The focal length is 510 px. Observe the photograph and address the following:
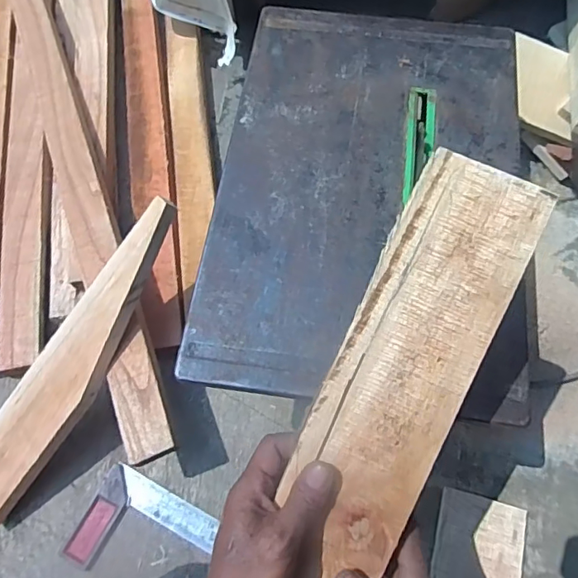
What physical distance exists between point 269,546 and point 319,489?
49 mm

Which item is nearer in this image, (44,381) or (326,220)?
(326,220)

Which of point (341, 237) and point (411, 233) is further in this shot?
point (341, 237)

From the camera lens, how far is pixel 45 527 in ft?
2.157

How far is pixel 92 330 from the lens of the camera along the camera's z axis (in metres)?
0.615

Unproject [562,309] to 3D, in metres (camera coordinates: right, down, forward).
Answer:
(0.403, 0.029, 0.734)

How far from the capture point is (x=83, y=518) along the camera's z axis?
0.660 m

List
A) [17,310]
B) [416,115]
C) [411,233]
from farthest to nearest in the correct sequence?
1. [17,310]
2. [416,115]
3. [411,233]

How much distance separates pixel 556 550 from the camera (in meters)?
0.631

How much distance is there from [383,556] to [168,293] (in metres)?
0.475

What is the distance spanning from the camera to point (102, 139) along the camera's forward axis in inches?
32.13

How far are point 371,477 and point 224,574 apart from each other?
0.119 metres

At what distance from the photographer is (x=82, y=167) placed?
0.751 metres

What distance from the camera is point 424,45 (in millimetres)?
629

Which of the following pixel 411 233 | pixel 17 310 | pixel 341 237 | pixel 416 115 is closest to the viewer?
pixel 411 233

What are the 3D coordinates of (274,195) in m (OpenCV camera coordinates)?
(-0.015, -0.104, 0.559)

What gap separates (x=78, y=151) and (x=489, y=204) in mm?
627

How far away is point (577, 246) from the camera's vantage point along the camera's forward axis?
30.58 inches

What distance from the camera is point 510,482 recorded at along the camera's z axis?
662 mm

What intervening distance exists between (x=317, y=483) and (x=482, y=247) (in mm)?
205

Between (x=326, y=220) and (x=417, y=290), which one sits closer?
(x=417, y=290)

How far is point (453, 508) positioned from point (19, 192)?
0.775 m

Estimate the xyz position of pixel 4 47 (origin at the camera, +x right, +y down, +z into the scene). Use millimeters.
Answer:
(-518, -443, 931)
